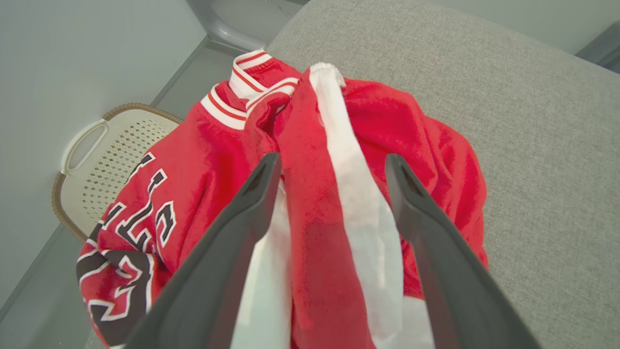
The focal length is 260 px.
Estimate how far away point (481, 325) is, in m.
0.05
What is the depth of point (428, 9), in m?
0.28
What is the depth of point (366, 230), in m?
0.11
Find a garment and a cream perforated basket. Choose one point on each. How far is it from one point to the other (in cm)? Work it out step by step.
Garment: pixel (331, 257), depth ≈ 10.9 cm
Cream perforated basket: pixel (135, 124), depth ≈ 52.3 cm
Difference in the image plane ≈ 39.7 cm
Depth difference = 52.3 − 10.9 = 41.4 cm
Distance = √(difference in the image plane² + depth difference²) = √(39.7² + 41.4²) = 57.4 cm
